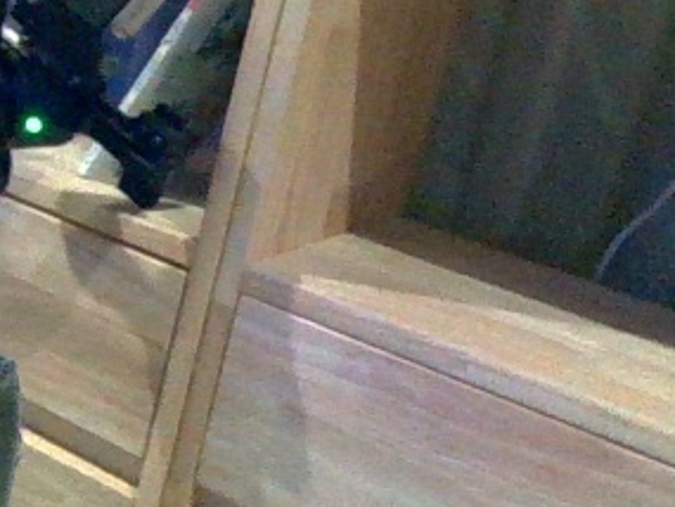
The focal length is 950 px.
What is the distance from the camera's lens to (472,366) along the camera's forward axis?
0.522 metres

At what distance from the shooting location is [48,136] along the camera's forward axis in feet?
1.812

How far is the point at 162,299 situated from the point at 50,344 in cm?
9.9

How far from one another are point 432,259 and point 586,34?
0.991ft

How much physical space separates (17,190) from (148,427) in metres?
0.183

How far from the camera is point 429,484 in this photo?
541mm

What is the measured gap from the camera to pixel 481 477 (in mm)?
527

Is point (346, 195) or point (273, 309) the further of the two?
point (346, 195)

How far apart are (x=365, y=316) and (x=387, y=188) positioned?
25.1 cm

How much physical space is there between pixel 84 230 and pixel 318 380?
18.8 centimetres

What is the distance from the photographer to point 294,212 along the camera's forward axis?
2.031 ft

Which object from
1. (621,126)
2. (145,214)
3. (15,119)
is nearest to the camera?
(15,119)

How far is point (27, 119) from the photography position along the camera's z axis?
0.531 m

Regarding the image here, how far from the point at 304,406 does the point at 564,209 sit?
42.2cm

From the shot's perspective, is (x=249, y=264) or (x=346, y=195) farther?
(x=346, y=195)

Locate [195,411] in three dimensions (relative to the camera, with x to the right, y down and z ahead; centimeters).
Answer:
(-8.9, 9.8, 60.0)

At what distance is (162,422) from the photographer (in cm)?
61.0

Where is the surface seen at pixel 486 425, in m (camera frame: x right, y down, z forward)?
(0.081, 0.093, 0.522)

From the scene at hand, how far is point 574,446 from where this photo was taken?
1.652 feet

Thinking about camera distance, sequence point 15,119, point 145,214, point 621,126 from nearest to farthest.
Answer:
point 15,119 < point 145,214 < point 621,126

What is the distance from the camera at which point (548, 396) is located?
19.95 inches

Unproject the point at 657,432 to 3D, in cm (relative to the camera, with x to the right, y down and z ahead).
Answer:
(16.1, 9.0, 48.6)

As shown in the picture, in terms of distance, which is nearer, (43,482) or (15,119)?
(15,119)
